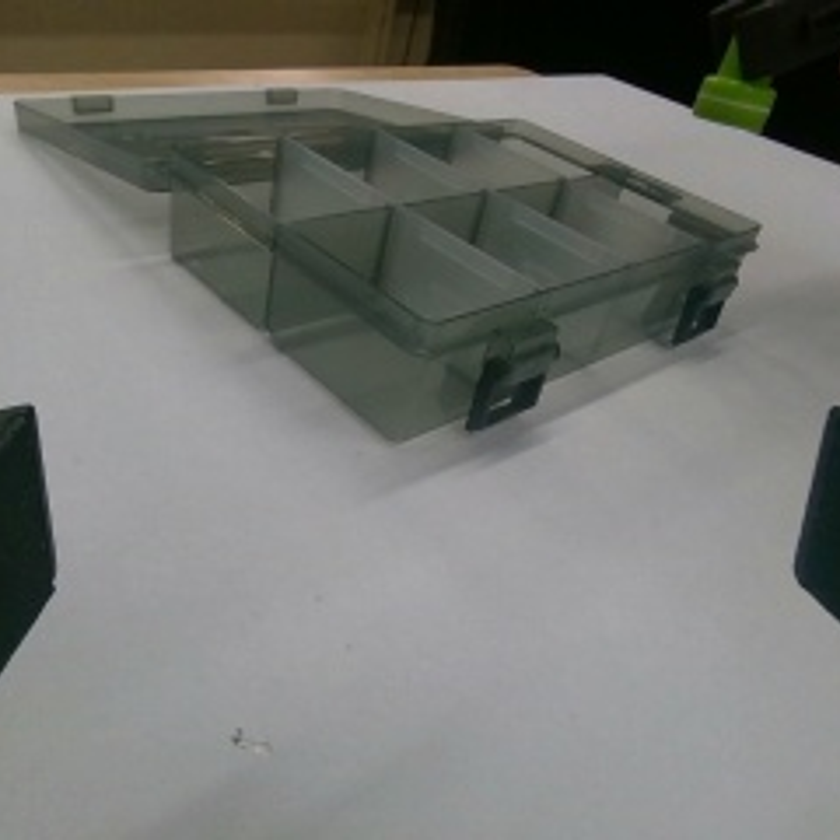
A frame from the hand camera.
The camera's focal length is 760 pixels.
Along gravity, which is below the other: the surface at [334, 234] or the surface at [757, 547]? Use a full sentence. The one that's lower is the surface at [757, 547].
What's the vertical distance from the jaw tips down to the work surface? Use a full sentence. The tool tip's height over the work surface is 6.8 centimetres.
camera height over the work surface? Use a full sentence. The lens's height over the work surface is 13.6 centimetres.
